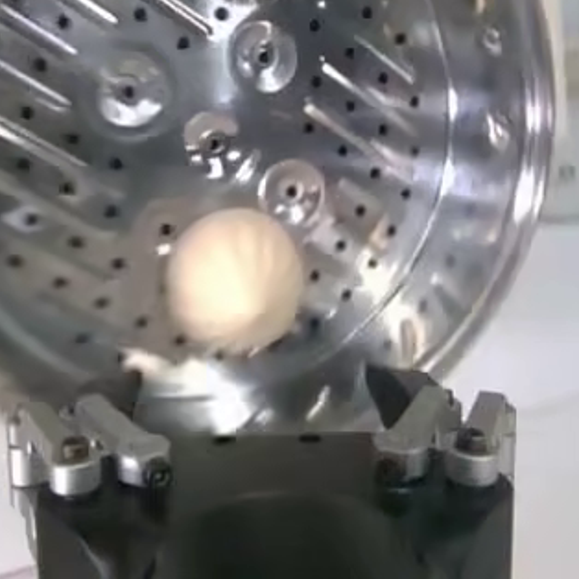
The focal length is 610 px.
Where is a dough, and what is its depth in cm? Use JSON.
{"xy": [233, 271], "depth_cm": 29.7}
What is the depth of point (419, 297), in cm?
33.6
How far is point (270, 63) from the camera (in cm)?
32.2
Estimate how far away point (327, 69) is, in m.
0.33
